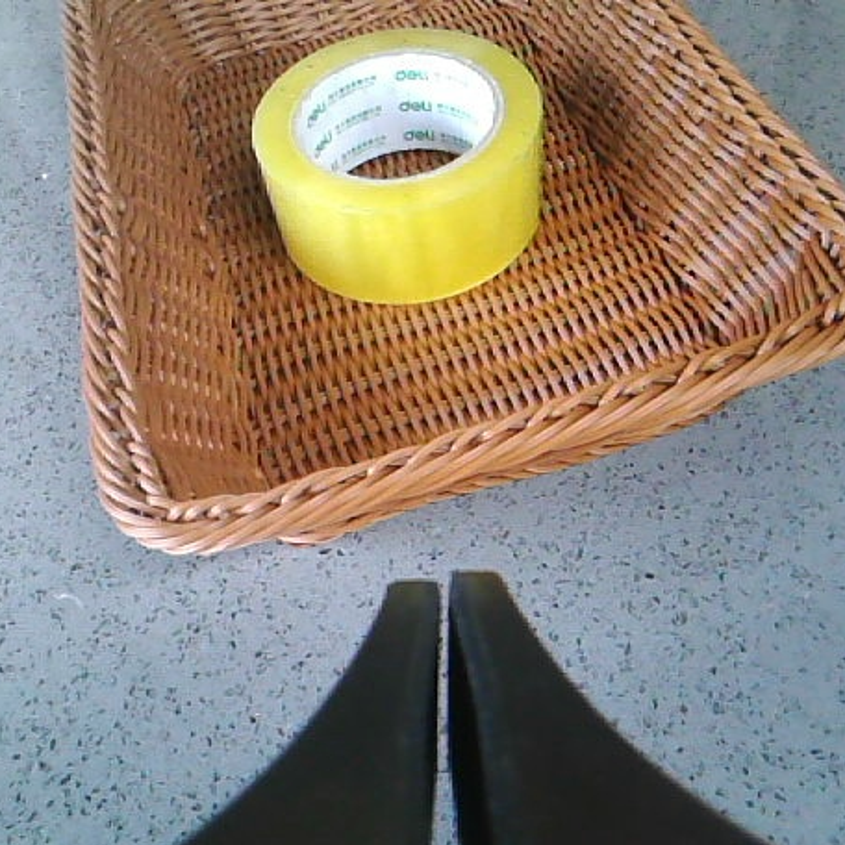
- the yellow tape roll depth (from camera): 32.7 cm
